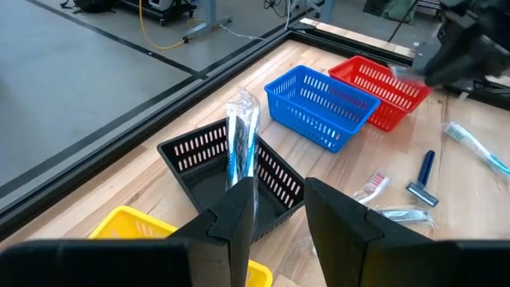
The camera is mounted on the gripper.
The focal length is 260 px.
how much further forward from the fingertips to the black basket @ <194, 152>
~8.3in

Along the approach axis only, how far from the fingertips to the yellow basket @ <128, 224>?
~4.1in

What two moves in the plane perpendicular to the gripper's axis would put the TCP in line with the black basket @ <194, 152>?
3.6in to the left and 2.6in down

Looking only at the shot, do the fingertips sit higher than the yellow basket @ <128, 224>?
yes

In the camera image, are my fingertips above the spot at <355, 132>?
no

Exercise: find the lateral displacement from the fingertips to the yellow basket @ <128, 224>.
5.1in to the left

